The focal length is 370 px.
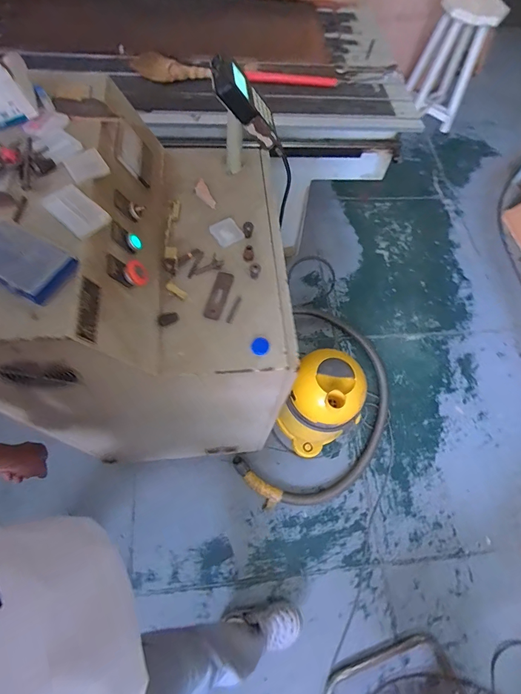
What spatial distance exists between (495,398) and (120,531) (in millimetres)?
1641

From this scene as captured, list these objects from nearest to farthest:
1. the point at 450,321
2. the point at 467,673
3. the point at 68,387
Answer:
the point at 68,387
the point at 467,673
the point at 450,321

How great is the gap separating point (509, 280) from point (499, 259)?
0.146 m

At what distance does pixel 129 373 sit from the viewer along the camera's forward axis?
0.559m

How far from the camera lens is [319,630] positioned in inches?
48.40

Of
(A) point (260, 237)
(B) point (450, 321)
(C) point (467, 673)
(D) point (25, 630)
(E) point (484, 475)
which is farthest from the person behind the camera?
(B) point (450, 321)

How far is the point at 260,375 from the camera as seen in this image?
24.27 inches

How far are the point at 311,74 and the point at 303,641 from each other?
6.521ft

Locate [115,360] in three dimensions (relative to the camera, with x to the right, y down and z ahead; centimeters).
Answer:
(-20.6, 1.9, 51.9)

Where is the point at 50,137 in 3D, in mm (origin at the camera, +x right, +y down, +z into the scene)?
(-338, -337, 589)

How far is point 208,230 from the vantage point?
72.1cm

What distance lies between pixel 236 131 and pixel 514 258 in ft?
6.356

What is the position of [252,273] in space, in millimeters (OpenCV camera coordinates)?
(-14, -136, 676)

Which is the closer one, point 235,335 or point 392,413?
point 235,335

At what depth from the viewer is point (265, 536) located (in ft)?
4.379

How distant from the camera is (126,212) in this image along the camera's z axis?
61.8cm

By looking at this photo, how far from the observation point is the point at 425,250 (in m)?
2.019

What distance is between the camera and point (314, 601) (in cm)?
126.3

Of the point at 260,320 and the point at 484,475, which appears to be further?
the point at 484,475

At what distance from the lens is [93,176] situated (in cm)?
56.5

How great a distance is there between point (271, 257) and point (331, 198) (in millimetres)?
1564

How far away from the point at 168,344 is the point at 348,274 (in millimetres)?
1473
